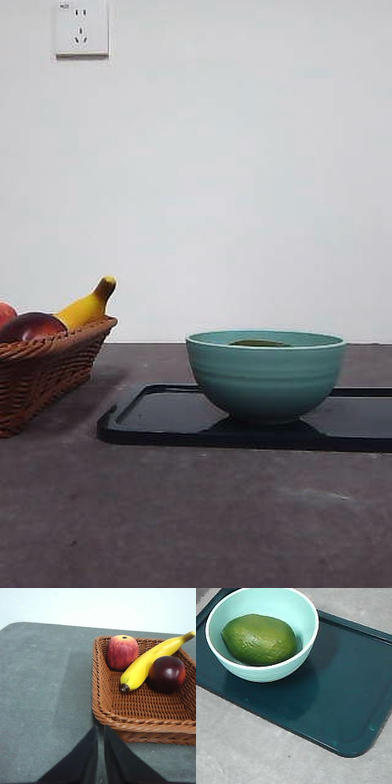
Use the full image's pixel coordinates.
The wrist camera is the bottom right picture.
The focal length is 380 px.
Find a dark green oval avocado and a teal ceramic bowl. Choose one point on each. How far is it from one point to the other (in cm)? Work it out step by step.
Dark green oval avocado: pixel (258, 639), depth ≈ 40.4 cm
Teal ceramic bowl: pixel (302, 606), depth ≈ 41.9 cm
Offset across the image ≈ 6.1 cm
Depth offset = 41.9 - 40.4 = 1.5 cm
Distance = sqrt(offset across the image^2 + depth offset^2) = sqrt(6.1^2 + 1.5^2) = 6.3 cm
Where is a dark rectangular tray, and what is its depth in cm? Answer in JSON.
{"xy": [361, 690], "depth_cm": 41.4}
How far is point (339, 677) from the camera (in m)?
0.426
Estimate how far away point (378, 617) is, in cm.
46.7
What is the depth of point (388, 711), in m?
0.395
